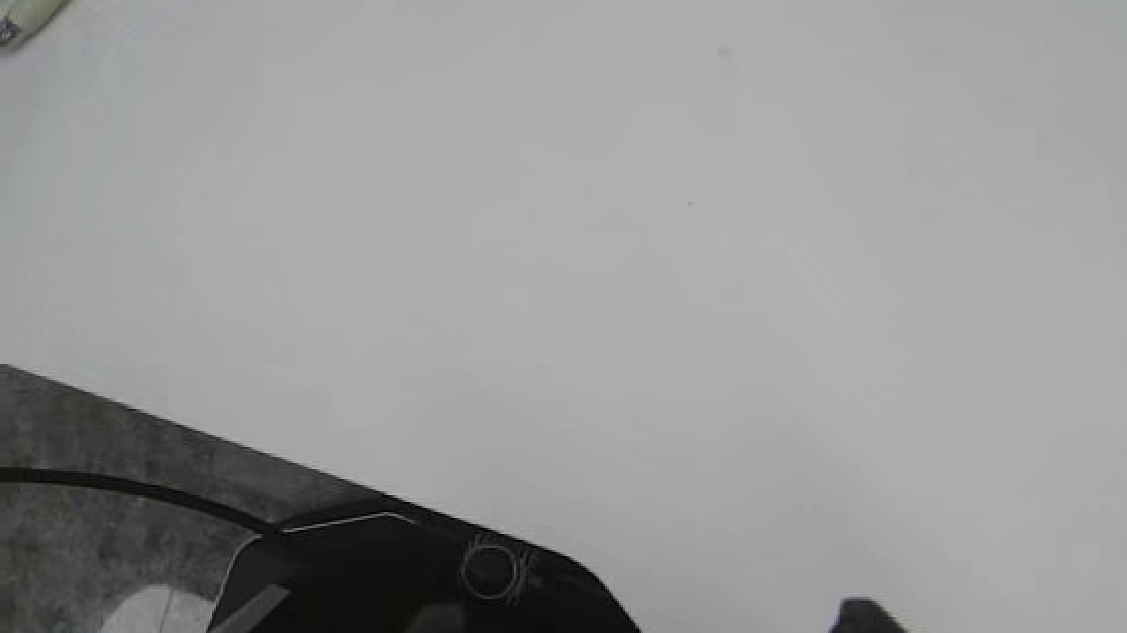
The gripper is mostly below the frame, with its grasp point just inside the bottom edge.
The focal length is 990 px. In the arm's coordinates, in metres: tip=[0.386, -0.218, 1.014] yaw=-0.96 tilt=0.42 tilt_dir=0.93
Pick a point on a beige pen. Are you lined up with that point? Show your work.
Beige pen: pixel (21, 21)
Spot straight below the gripper: (720, 475)
Error right in the image ≈ -0.274 m
Error up in the image ≈ 0.176 m
Image right, in the arm's axes = (cos(yaw), sin(yaw)) = (cos(-0.96), sin(-0.96)) = (0.574, -0.819)
Image up, in the arm's axes = (-sin(yaw), cos(yaw)) = (0.819, 0.574)
Move = error right · image right + error up · image up = -0.274 · (0.574, -0.819) + 0.176 · (0.819, 0.574) = (-0.013, 0.325) m
Target = tip + move = (0.386, -0.218) + (-0.013, 0.325) = (0.373, 0.107) m
Distance to move = √((-0.013)² + 0.325²) = 0.325 m
Lined up (within 0.02 m)? 0.325 ≥ 0.02, so no
